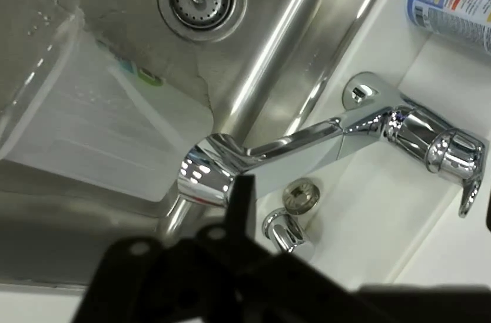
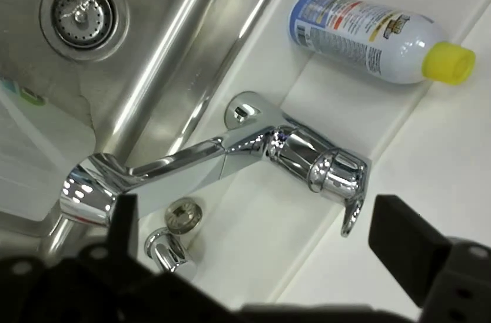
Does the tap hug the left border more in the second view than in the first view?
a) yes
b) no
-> a
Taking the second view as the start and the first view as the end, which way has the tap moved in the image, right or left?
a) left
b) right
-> b
